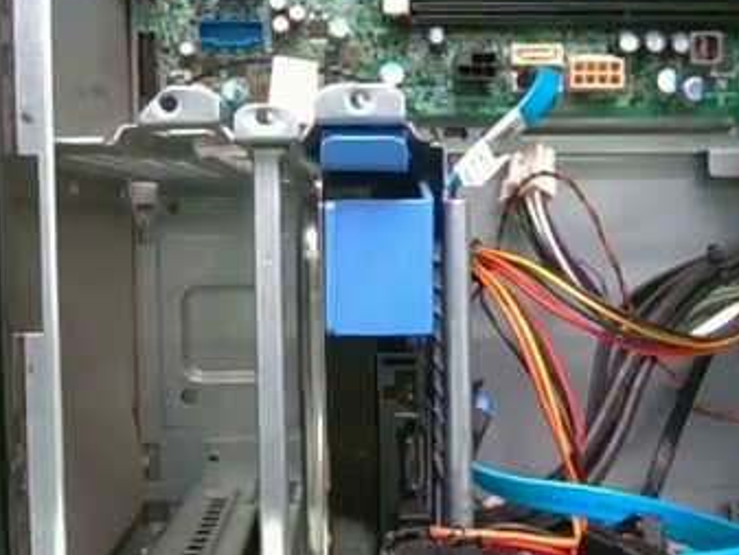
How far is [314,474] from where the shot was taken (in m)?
0.18

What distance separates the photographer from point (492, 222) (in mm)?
316

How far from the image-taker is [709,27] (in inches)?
11.87

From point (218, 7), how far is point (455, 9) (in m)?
0.08

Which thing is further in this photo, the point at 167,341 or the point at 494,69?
the point at 167,341

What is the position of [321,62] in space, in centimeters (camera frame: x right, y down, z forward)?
(-1.7, -7.5, 30.2)

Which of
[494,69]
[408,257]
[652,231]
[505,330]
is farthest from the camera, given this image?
[652,231]

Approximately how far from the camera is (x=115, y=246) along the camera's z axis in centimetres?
29.0

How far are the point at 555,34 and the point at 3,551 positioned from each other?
0.24 meters

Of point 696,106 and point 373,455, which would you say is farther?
point 696,106

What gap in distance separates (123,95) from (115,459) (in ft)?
0.40

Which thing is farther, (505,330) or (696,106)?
(696,106)

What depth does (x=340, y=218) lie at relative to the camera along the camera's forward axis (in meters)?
0.17

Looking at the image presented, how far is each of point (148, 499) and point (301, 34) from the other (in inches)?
6.87

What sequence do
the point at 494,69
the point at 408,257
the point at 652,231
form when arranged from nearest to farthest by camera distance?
the point at 408,257 → the point at 494,69 → the point at 652,231

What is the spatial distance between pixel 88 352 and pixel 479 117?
0.15m

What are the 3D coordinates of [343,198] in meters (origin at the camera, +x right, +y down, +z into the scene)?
(-0.005, -0.015, 0.170)

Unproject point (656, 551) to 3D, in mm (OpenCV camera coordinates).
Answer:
(42, 40, 125)

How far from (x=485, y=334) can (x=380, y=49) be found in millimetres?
110

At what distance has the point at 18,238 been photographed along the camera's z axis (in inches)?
6.08

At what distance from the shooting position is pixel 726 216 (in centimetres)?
32.0

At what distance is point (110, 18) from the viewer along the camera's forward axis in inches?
11.05

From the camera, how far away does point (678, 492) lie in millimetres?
329
